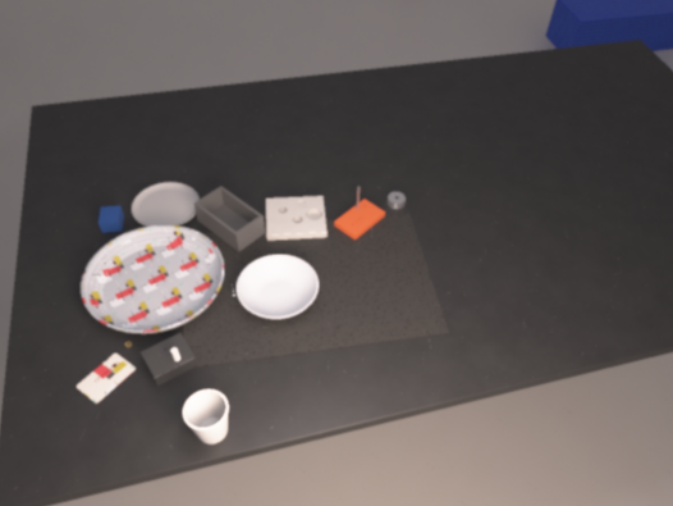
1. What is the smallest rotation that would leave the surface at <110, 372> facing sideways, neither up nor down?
90°
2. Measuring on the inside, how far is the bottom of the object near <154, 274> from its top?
3 centimetres
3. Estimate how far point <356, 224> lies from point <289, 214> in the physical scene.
15 centimetres
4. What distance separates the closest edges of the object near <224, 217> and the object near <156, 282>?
3 centimetres
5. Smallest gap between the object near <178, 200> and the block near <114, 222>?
2 centimetres
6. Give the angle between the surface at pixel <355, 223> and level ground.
1°
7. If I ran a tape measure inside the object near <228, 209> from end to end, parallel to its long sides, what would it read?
12 centimetres
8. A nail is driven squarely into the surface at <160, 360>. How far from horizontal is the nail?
90°
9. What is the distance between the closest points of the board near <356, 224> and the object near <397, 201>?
3 centimetres
